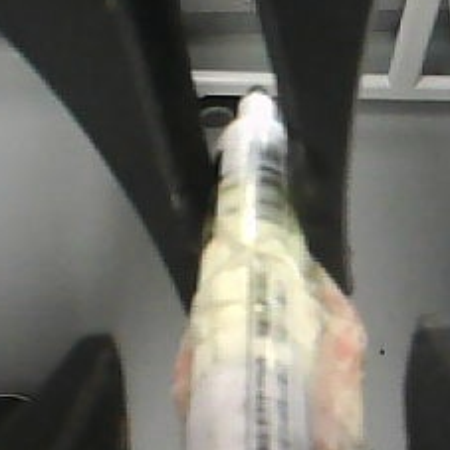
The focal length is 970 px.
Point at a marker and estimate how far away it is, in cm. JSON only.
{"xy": [262, 353], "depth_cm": 10.7}
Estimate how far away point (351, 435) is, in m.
0.113
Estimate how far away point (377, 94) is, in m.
1.221
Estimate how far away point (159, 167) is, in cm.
13.9
